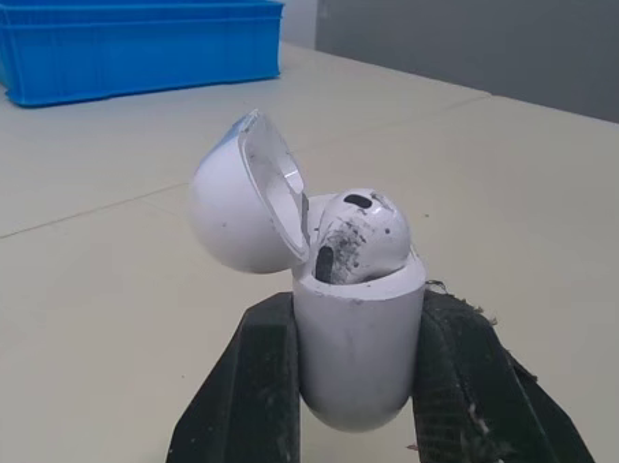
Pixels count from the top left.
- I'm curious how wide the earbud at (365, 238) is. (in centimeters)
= 1.3
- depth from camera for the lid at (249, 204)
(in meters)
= 0.072
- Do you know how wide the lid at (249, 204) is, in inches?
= 0.7
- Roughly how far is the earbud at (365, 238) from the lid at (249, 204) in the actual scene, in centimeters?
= 1.7
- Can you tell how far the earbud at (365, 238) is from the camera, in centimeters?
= 7.6
